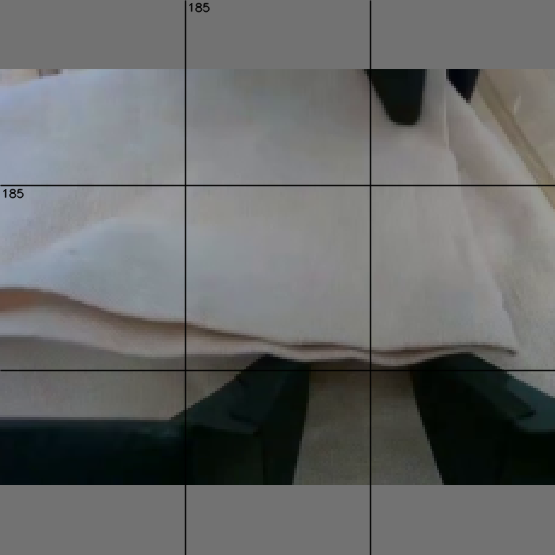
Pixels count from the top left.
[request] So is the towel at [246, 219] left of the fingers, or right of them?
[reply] Left.
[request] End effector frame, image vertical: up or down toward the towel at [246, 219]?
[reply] Up.
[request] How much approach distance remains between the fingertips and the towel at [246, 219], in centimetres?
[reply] 1.9 centimetres.
